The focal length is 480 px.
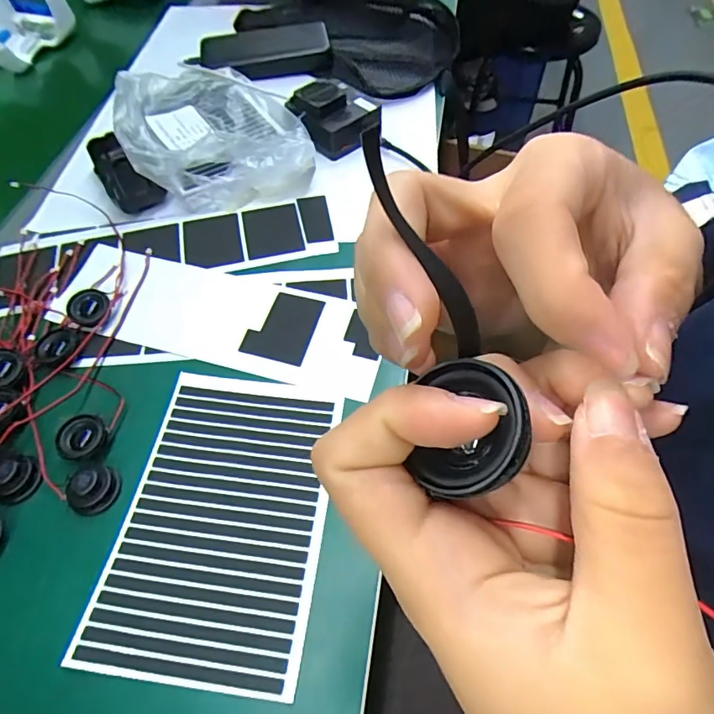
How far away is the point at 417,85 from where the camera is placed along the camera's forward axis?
0.545 m

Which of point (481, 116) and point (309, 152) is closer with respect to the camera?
point (309, 152)

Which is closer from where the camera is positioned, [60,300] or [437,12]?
[60,300]

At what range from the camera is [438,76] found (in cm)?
54.9

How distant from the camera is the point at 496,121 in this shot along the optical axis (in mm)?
1583

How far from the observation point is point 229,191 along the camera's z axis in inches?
16.89

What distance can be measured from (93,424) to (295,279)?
181 millimetres

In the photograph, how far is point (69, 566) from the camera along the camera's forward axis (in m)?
0.283

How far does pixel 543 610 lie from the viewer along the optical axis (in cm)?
9.3

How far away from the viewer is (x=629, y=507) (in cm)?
8.8

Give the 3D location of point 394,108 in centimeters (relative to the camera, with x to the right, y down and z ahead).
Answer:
(4.3, -28.6, 55.1)

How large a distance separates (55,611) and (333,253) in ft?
1.022

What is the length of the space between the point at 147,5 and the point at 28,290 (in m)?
0.548

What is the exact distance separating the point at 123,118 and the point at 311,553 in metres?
0.430

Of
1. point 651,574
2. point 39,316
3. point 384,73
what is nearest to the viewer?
point 651,574

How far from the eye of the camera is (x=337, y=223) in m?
0.553

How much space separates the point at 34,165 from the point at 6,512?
668 mm

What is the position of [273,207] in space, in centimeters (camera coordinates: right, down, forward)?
(-7.7, -13.9, 44.3)

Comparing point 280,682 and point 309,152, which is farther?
point 309,152

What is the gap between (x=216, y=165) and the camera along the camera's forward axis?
42.4 centimetres

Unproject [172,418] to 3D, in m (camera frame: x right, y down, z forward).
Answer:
(-0.126, 0.042, 0.328)

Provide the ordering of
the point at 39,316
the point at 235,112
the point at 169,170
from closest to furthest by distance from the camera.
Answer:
the point at 39,316
the point at 169,170
the point at 235,112

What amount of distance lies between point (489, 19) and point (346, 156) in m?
0.870
